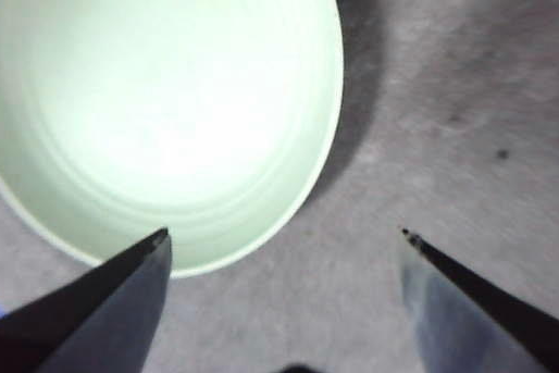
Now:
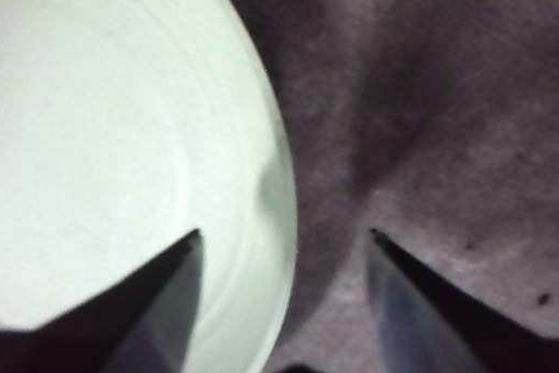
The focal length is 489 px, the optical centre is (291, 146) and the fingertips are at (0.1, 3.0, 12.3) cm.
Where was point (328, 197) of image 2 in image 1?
[359, 86]
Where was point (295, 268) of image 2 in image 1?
[332, 140]
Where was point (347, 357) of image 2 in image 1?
[365, 205]
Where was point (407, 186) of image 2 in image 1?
[413, 76]
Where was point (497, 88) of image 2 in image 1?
[475, 7]
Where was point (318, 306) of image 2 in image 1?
[346, 166]
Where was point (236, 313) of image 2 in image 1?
[281, 178]
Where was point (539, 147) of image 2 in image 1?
[501, 47]
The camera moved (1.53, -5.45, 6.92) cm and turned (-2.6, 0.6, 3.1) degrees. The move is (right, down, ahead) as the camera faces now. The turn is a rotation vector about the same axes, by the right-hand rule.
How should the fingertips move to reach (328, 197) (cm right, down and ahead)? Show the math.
In image 1: (359, 86)
Lens distortion: small
With the camera's turn undone = (359, 86) rotated by (2.6, -0.6, -3.1) degrees = (350, 60)
Shift in y = 60 - 197 = -137 px
Pixels from centre = 60 - 146 = -86 px
Depth = (focal length * move down - pixels from centre * move ahead) / shift = (489 * (-5.45) - (-86) * 6.92) / (-137) = (-2665.05 - (-595.12)) / (-137) = -2069.93 / (-137) = 15.1 cm
Right of the camera = (x - centre x) * depth / focal length = (328 - 291) * 15.1 / 489 = 1.1 cm
Down from the camera = (y - centre y) * depth / focal length = (197 - 146) * 15.1 / 489 = 1.6 cm
Offset = (right, down, depth) - fingertips = (1.1, 1.6, 15.1) - (0.1, 3.0, 12.3) = (1.0, -1.4, 2.8) cm
Would closing now pinch that exact spot? no
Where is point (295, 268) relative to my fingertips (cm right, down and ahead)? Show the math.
In image 1: (332, 140)
Lens distortion: small
With the camera's turn undone = (332, 140) rotated by (2.6, -0.6, -3.1) degrees = (326, 116)
Shift in y = 116 - 268 = -152 px
Pixels from centre = 116 - 146 = -30 px
Depth = (focal length * move down - pixels from centre * move ahead) / shift = (489 * (-5.45) - (-30) * 6.92) / (-152) = (-2665.05 - (-207.6)) / (-152) = -2457.45 / (-152) = 16.2 cm
Right of the camera = (x - centre x) * depth / focal length = (295 - 291) * 16.2 / 489 = 0.1 cm
Down from the camera = (y - centre y) * depth / focal length = (268 - 146) * 16.2 / 489 = 4.0 cm
Offset = (right, down, depth) - fingertips = (0.1, 4.0, 16.2) - (0.1, 3.0, 12.3) = (0.0, 1.0, 3.9) cm
Would closing now pinch that exact spot? no
